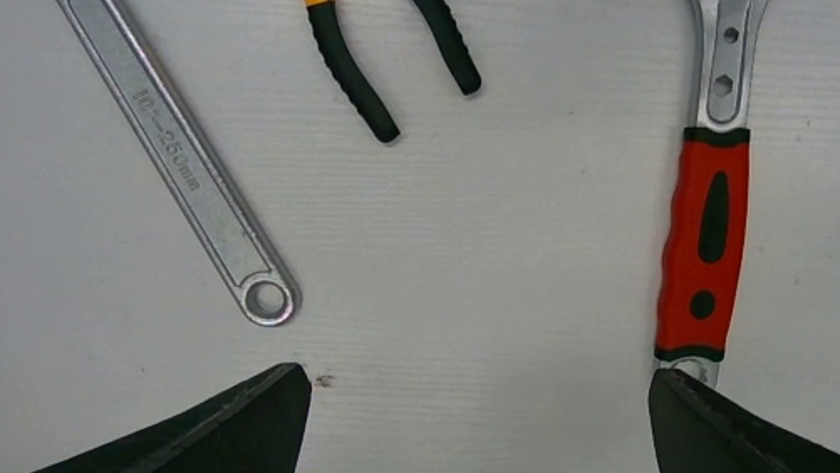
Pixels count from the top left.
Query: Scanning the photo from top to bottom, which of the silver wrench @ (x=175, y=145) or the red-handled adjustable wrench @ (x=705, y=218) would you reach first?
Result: The silver wrench
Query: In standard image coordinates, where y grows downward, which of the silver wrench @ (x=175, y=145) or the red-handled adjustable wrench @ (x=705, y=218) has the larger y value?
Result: The red-handled adjustable wrench
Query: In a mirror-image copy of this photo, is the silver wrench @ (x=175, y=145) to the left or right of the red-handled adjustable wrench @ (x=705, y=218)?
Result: Right
